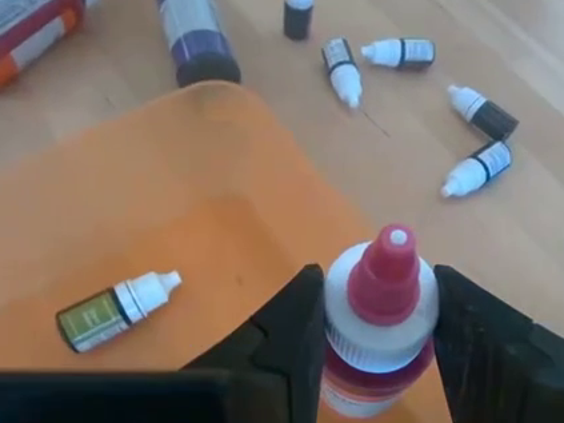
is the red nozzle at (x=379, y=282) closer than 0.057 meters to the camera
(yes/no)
no
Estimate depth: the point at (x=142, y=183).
218 millimeters
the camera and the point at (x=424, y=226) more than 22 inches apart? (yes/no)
no
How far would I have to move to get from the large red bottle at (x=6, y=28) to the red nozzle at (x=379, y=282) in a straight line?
256 millimeters
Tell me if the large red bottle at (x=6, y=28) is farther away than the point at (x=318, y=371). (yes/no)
yes
